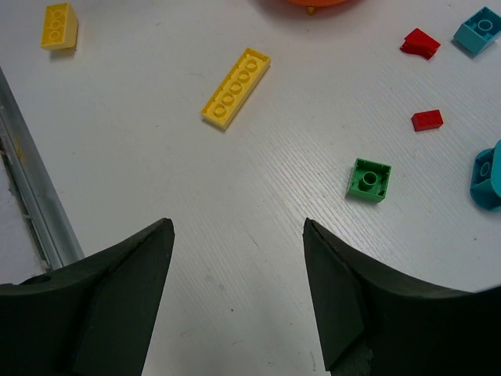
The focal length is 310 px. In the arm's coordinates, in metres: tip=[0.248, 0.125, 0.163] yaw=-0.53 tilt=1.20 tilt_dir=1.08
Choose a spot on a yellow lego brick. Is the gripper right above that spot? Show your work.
Yellow lego brick: at (230, 95)
Going straight down, the gripper lands at: (260, 258)
Error right in the picture ≈ -0.033 m
Error up in the picture ≈ 0.174 m
Picture right, in the arm's axes = (cos(yaw), sin(yaw)) = (cos(-0.53), sin(-0.53)) = (0.863, -0.506)
Picture up, in the arm's axes = (-sin(yaw), cos(yaw)) = (0.506, 0.863)
Move = error right · picture right + error up · picture up = -0.033 · (0.863, -0.506) + 0.174 · (0.506, 0.863) = (0.060, 0.167) m
Target = tip + move = (0.248, 0.125) + (0.060, 0.167) = (0.308, 0.292) m
Length of the move = √(0.060² + 0.167²) = 0.177 m
Lined up (within 0.02 m)? 0.177 ≥ 0.02, so no
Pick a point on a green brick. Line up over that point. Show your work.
Green brick: at (369, 179)
Going straight down, the gripper lands at: (260, 258)
Error right in the picture ≈ 0.105 m
Error up in the picture ≈ 0.071 m
Picture right, in the arm's axes = (cos(yaw), sin(yaw)) = (cos(-0.53), sin(-0.53)) = (0.863, -0.506)
Picture up, in the arm's axes = (-sin(yaw), cos(yaw)) = (0.506, 0.863)
Move = error right · picture right + error up · picture up = 0.105 · (0.863, -0.506) + 0.071 · (0.506, 0.863) = (0.127, 0.008) m
Target = tip + move = (0.248, 0.125) + (0.127, 0.008) = (0.375, 0.133) m
Length of the move = √(0.127² + 0.008²) = 0.127 m
Lined up before moving (within 0.02 m)? 0.127 ≥ 0.02, so no
